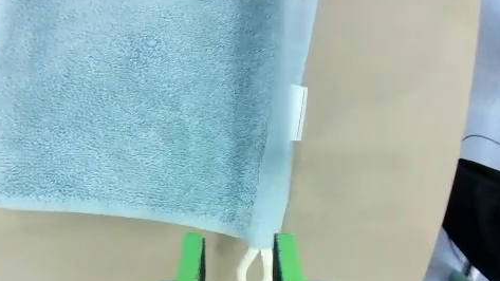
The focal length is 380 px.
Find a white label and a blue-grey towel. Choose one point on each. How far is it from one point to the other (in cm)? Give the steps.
White label: pixel (299, 93), depth: about 21.2 cm
Blue-grey towel: pixel (151, 25), depth: about 18.9 cm
Gap across the image: about 8.7 cm
Depth gap = 21.2 - 18.9 = 2.3 cm
Straight-line distance = sqrt(gap across the image^2 + depth gap^2) = sqrt(8.7^2 + 2.3^2) = 9.0 cm
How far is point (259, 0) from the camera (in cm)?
19.5
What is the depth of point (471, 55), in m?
0.23
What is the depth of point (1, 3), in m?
0.17
